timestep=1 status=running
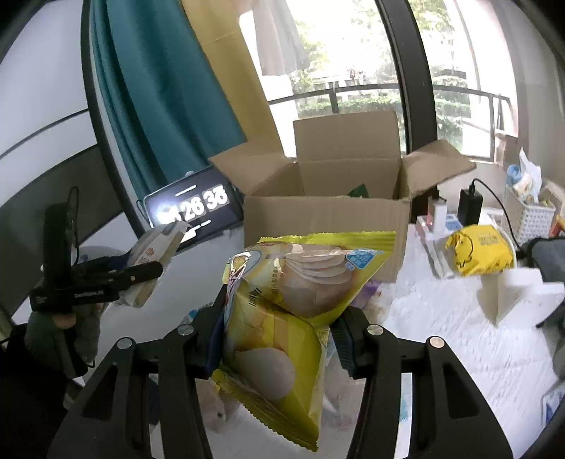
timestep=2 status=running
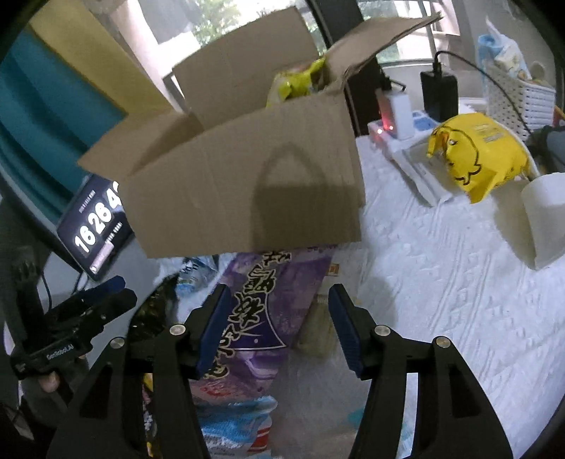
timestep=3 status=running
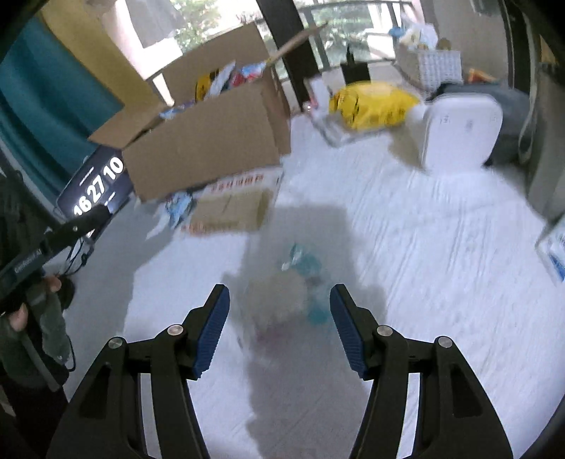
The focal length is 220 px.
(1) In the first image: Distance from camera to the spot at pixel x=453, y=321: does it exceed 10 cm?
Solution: yes
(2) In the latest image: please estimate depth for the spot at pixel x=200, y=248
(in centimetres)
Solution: 25.2 cm
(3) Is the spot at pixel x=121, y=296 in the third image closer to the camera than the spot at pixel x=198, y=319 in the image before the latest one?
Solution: no
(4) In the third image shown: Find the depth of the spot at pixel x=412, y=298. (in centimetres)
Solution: 13.7 cm
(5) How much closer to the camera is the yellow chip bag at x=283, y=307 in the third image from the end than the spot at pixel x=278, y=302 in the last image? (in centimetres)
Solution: 8.3 cm
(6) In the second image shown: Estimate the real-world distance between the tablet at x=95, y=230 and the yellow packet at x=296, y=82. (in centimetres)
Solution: 47.4 cm
